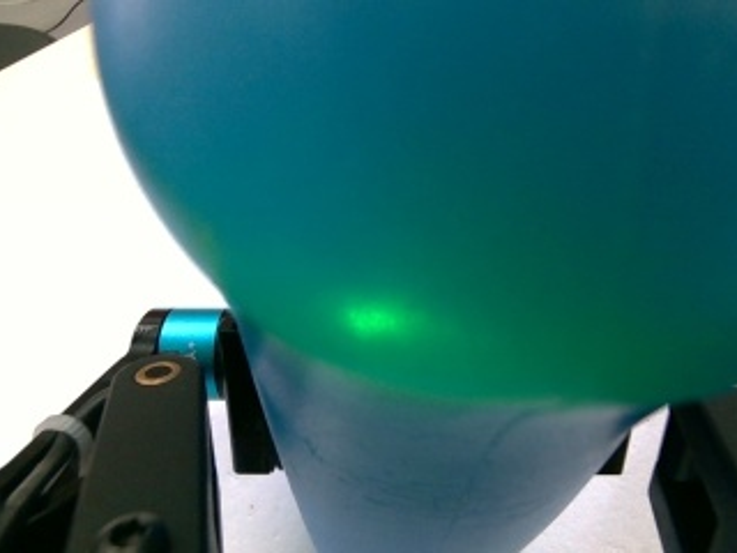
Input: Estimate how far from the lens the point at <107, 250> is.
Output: The camera is 21.8 cm from the point at <107, 250>.
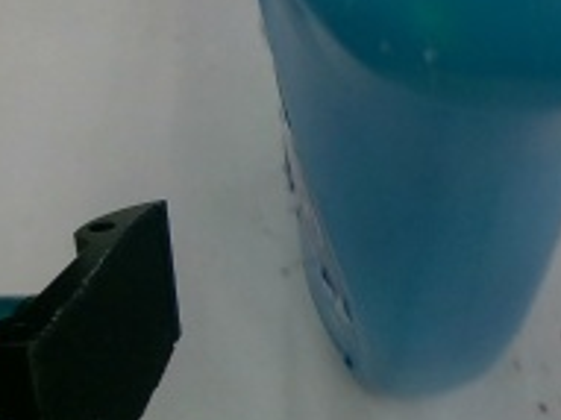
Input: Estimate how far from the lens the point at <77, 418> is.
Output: The camera is 7.6 cm from the point at <77, 418>.
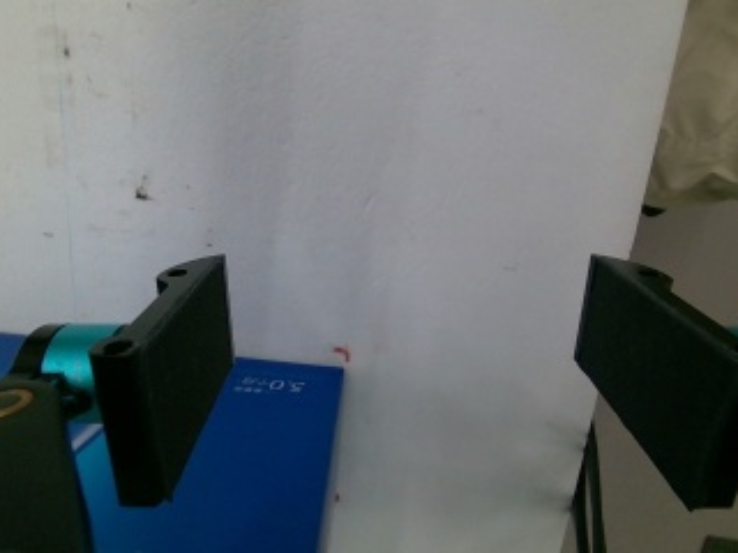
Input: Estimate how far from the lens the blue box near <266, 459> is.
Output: The camera is 19.4 cm from the blue box near <266, 459>.
